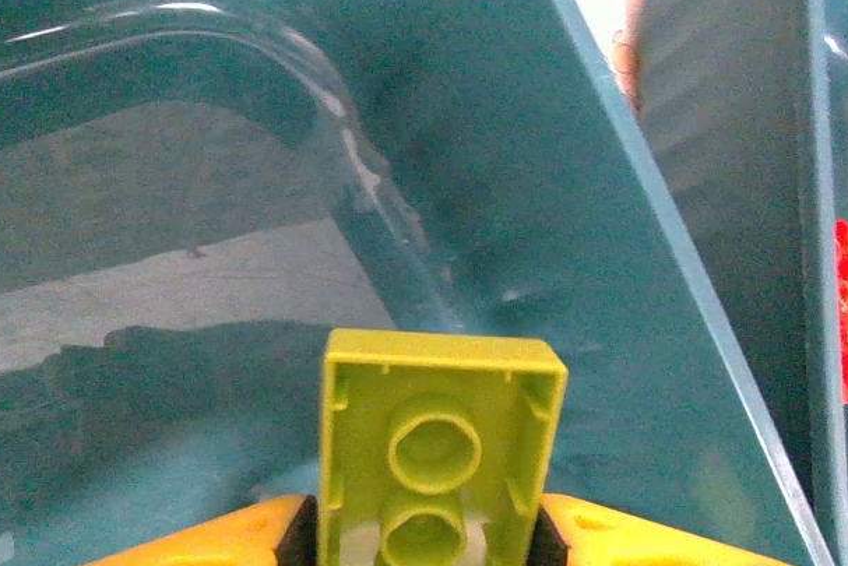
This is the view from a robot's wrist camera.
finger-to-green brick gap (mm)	20
